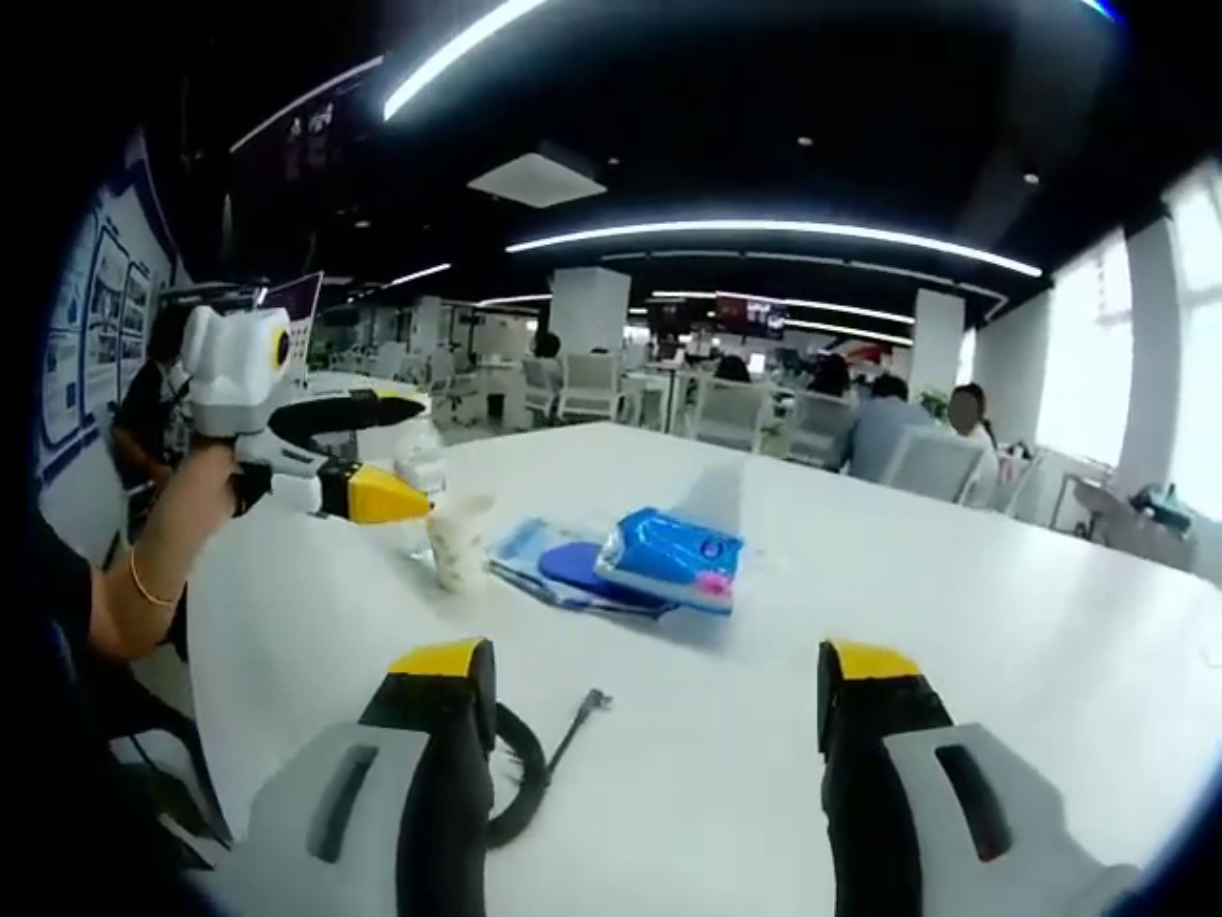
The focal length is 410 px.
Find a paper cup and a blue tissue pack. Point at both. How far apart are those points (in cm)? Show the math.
Paper cup: pixel (455, 524), depth ≈ 33.0 cm
Blue tissue pack: pixel (663, 554), depth ≈ 33.8 cm
Offset across the image ≈ 18.6 cm
Depth offset = 33.8 - 33.0 = 0.8 cm
Distance = √(offset across the image² + depth offset²) = √(18.6² + 0.8²) = 18.6 cm
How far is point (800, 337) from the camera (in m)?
5.040
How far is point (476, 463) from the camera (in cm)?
76.2
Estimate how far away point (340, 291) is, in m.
4.313
